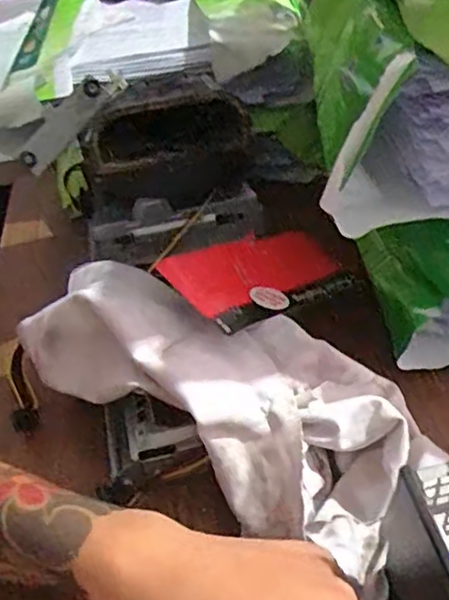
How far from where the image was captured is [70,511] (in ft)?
0.950

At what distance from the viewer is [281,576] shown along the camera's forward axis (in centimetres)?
25.2

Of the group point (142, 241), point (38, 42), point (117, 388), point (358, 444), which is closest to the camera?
point (358, 444)

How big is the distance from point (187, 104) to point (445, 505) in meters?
0.371

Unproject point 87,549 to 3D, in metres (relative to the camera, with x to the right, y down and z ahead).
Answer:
(-0.059, 0.107, 0.271)

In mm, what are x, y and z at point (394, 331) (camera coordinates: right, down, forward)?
(104, 20, 393)

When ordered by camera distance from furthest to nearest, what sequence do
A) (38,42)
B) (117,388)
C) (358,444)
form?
(38,42) > (117,388) > (358,444)

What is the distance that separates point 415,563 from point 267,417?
99 mm

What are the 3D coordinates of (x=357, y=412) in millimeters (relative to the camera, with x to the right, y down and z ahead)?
(70, 59, 335)

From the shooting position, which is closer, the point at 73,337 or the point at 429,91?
the point at 429,91

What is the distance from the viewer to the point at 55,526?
0.285m

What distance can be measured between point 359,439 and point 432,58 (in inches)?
7.68

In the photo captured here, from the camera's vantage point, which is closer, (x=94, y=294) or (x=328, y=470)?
(x=328, y=470)

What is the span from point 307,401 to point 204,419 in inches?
2.18

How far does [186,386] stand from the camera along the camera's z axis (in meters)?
0.340

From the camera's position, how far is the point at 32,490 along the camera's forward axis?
0.310 m

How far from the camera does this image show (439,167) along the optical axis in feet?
1.225

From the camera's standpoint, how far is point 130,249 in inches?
20.05

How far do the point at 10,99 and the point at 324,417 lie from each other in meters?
0.426

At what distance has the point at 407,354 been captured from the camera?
39.7 centimetres

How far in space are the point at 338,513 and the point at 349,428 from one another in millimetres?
45

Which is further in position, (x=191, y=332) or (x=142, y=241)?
(x=142, y=241)

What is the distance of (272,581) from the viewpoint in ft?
0.823
